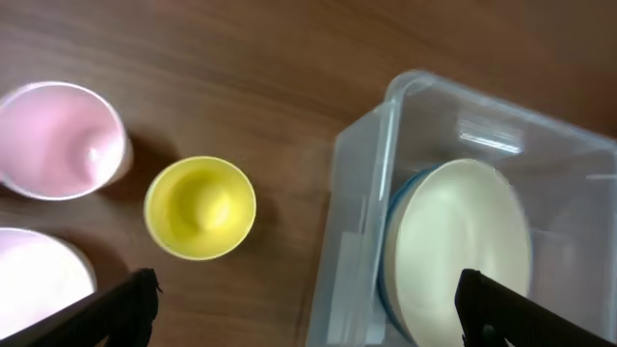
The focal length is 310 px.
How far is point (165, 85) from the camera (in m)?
0.304
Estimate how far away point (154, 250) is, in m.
0.293
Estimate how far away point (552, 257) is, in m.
0.331
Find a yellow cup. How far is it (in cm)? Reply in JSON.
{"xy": [200, 208], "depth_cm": 30.5}
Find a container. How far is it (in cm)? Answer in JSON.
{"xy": [371, 193], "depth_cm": 22.5}
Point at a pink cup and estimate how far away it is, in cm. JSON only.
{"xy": [58, 140], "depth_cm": 25.8}
